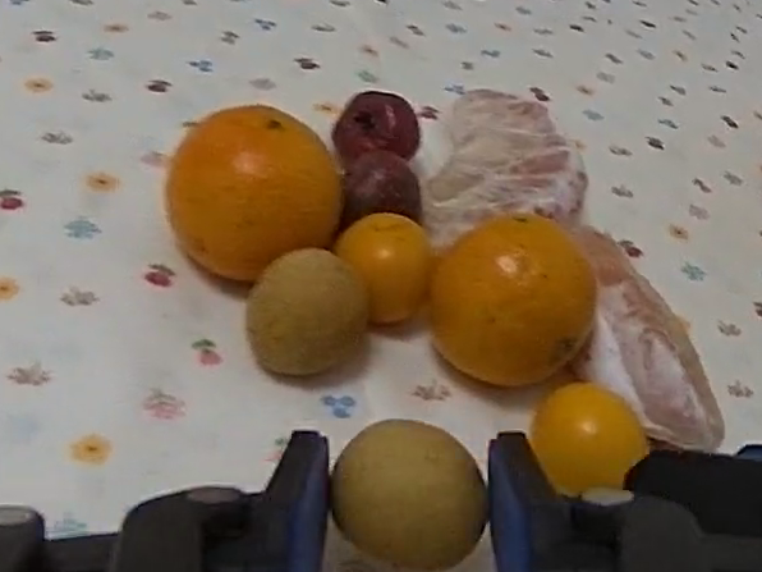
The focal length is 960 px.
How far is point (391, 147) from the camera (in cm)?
26.5
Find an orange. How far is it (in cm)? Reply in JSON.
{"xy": [249, 191], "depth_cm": 20.9}
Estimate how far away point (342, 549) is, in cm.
17.4
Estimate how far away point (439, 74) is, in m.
0.338
